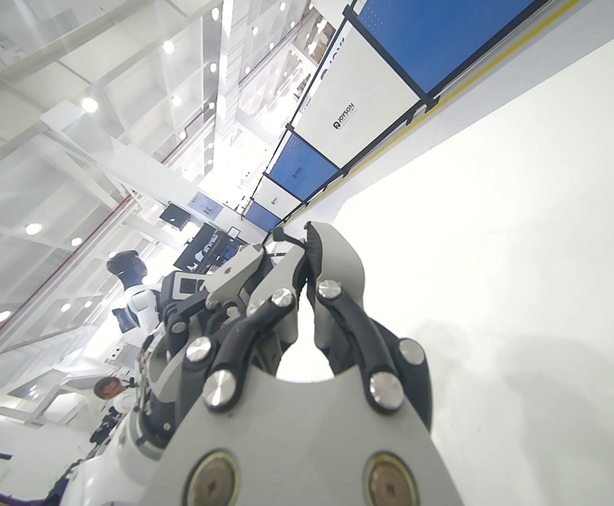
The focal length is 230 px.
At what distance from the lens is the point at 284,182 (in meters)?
3.77

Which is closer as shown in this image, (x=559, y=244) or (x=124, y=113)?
(x=559, y=244)

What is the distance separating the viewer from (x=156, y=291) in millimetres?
1395

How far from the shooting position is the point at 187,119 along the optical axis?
6974 mm

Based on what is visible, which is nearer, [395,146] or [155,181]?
[395,146]

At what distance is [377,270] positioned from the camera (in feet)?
1.25

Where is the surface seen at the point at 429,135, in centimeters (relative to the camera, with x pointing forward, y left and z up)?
(175.6, -96.6, 85.4)

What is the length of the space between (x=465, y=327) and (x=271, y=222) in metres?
4.93

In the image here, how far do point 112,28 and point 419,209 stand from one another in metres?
7.64

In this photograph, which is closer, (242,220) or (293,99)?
(242,220)

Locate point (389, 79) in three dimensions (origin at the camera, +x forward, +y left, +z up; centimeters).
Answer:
(200.9, -73.5, 150.0)

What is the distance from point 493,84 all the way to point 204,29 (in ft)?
25.02

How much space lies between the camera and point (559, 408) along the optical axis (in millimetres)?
141

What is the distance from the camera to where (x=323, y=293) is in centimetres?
9.5

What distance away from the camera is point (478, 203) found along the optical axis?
284 mm

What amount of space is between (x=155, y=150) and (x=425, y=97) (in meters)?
7.60

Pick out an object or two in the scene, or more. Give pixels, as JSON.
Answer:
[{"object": "zip tie", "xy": [288, 238]}]

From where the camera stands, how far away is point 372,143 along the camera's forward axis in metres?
2.59
